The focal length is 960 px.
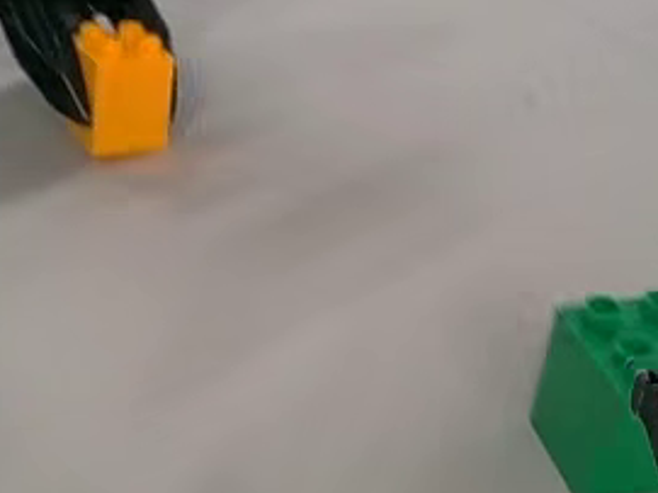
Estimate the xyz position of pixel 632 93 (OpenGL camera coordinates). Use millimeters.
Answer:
(133, 67, -439)

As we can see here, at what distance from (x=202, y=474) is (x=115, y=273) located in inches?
3.72

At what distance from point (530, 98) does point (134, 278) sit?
0.21 m

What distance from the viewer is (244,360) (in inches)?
10.51

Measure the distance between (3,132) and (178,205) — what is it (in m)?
0.10

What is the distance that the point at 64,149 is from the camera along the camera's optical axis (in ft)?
1.22

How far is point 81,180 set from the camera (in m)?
0.35

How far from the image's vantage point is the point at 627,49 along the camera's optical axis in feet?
1.58

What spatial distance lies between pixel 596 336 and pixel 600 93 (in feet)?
0.78

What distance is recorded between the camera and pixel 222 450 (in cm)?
23.6

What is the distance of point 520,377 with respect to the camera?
26.5 cm

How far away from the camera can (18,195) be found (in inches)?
13.39

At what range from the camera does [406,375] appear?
26.4 centimetres

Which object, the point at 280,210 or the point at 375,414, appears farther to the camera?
the point at 280,210

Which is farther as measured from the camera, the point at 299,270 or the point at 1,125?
the point at 1,125

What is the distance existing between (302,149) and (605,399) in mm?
193

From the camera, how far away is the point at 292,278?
30.4 cm

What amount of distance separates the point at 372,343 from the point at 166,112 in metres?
0.14

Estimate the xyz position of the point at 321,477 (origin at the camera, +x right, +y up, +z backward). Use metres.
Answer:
(-0.002, -0.056, -0.230)

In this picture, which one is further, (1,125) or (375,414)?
(1,125)

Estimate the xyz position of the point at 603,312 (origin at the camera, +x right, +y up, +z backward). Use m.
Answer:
(0.065, -0.016, -0.233)
